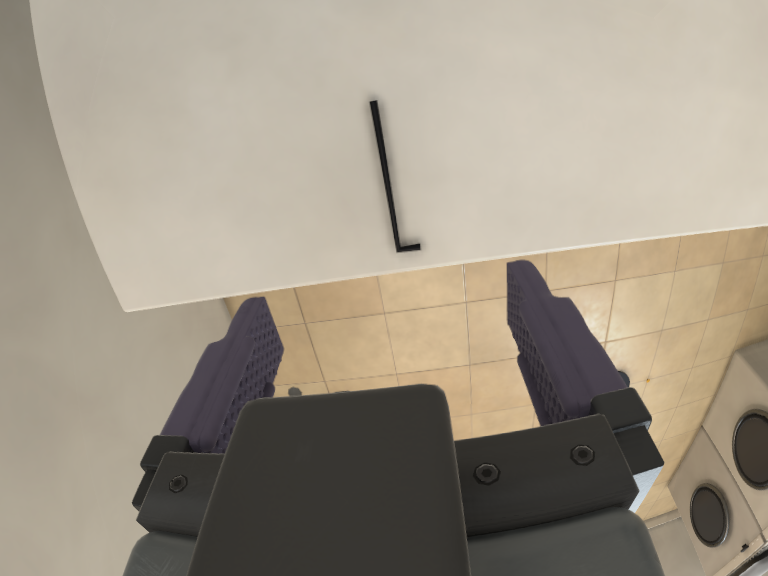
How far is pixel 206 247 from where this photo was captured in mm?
327

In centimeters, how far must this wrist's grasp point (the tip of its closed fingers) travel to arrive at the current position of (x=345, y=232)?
17.3

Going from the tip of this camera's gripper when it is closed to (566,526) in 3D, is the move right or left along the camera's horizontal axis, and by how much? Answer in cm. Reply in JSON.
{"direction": "right", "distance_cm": 2.7}

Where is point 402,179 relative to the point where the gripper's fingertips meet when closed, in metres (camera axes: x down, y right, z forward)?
(-0.091, 0.013, 0.139)

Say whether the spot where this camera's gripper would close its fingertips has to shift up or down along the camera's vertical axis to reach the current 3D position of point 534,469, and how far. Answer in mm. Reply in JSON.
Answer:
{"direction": "down", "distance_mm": 23}

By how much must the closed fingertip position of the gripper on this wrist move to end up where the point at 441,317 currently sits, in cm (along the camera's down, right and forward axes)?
(10.3, 21.6, 133.9)

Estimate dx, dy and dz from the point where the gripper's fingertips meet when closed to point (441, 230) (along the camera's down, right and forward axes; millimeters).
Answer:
(-55, 45, 159)

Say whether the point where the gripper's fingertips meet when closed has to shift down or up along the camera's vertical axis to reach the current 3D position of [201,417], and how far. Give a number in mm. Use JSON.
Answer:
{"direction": "down", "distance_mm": 28}

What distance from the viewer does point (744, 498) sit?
4.476 ft

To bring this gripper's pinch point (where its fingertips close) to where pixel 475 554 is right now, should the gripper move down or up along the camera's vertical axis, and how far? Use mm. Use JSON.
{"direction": "down", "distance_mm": 31}

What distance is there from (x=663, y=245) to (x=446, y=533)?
170.7 centimetres

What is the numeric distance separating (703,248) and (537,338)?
1793mm

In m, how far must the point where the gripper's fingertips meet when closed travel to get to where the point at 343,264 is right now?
0.182

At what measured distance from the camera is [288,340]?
1567 millimetres

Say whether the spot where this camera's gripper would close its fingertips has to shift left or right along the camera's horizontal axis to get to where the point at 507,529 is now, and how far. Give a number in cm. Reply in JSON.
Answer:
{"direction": "right", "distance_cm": 1.8}

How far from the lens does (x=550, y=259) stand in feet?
4.484

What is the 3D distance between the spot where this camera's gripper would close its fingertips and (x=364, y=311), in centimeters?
133.6

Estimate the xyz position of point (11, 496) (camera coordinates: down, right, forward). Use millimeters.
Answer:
(382, -683, 431)

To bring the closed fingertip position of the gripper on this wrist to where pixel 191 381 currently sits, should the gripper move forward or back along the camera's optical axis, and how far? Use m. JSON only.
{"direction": "back", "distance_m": 0.045}

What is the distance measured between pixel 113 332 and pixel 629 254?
67.85 inches
